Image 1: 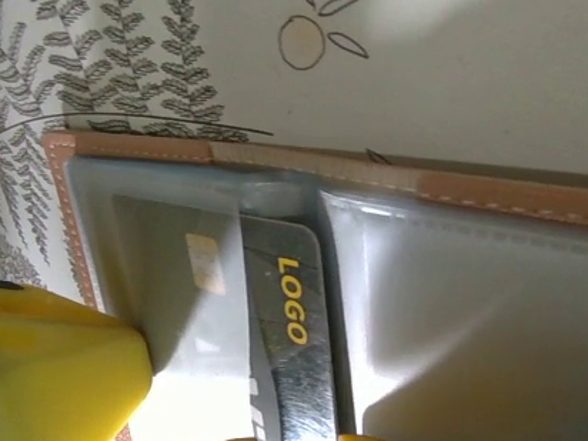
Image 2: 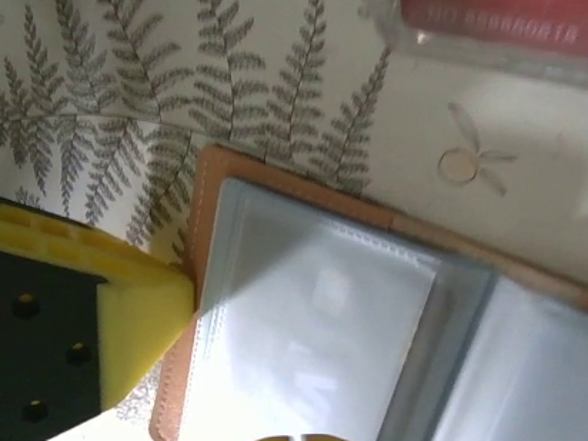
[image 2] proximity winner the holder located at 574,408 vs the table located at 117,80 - the holder
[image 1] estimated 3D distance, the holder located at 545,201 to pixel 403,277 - 2.2 cm
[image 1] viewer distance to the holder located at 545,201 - 6.7 cm
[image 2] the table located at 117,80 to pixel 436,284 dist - 11.2 cm
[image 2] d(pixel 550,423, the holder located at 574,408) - 0.6 cm
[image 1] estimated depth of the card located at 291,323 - 9.3 cm
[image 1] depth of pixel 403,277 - 8.0 cm
